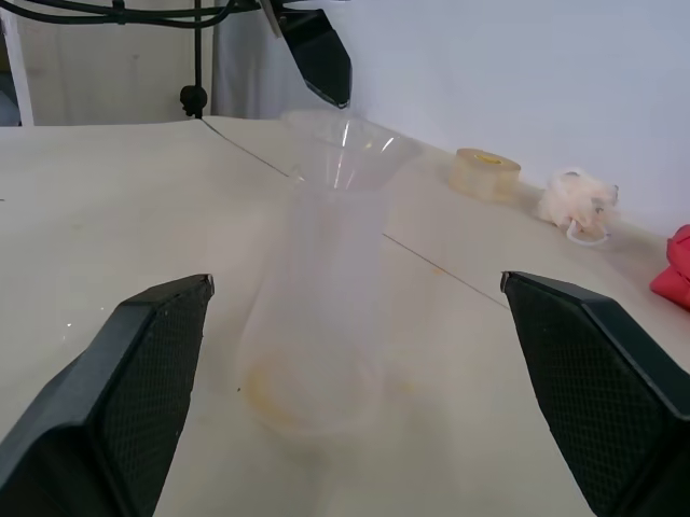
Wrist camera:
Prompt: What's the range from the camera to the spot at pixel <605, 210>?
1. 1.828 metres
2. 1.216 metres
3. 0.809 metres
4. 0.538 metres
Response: 4

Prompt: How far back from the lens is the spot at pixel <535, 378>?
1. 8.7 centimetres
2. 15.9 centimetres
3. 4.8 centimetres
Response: 1

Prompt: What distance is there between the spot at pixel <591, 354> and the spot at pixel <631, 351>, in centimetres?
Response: 0.6 centimetres

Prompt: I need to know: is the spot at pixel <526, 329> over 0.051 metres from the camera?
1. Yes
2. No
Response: 1

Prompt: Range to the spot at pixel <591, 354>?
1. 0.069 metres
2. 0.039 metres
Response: 1

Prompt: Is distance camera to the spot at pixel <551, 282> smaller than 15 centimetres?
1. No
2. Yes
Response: 2

